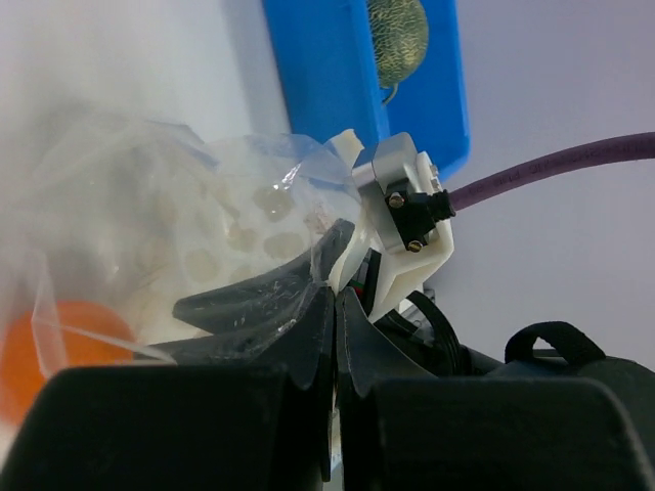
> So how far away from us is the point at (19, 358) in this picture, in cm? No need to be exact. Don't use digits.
Twenty-four centimetres
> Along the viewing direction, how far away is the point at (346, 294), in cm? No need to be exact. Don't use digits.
Fourteen centimetres
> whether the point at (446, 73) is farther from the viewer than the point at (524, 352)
Yes
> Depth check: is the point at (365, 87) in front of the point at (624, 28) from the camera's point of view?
Yes
